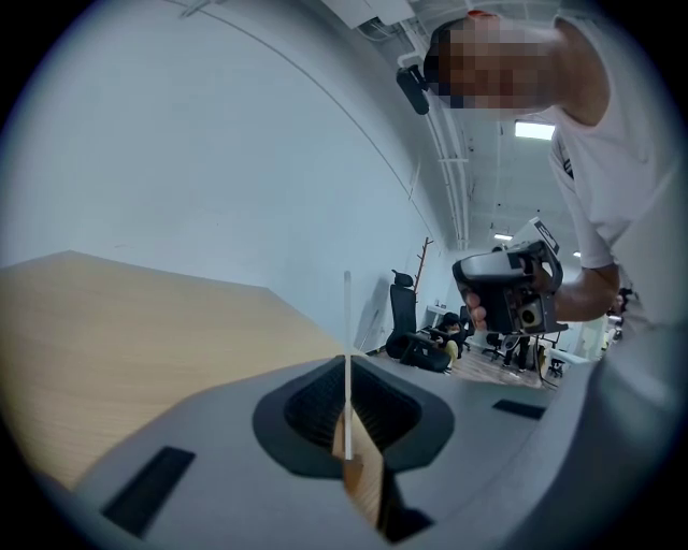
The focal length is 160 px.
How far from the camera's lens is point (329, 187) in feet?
3.170

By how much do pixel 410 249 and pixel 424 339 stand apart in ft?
4.466

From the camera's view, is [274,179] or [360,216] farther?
[360,216]

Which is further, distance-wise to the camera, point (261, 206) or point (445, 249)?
point (445, 249)

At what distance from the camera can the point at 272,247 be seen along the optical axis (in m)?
0.806

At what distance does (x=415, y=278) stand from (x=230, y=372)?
2641 millimetres

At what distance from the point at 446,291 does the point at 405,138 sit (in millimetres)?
4460

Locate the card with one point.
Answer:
(346, 323)

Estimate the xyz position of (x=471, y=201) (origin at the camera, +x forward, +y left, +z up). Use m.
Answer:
(2.924, -2.857, 1.679)

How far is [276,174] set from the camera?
0.716 metres

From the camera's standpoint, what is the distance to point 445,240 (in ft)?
12.287

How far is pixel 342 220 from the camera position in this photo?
1.121 m

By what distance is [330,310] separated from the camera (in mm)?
1238

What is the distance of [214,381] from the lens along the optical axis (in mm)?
174

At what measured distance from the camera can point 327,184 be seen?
0.950 metres

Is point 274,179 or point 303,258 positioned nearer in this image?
point 274,179

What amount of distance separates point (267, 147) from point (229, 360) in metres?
0.897

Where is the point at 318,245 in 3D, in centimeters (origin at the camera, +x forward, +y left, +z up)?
(102.4, 16.4, 19.5)
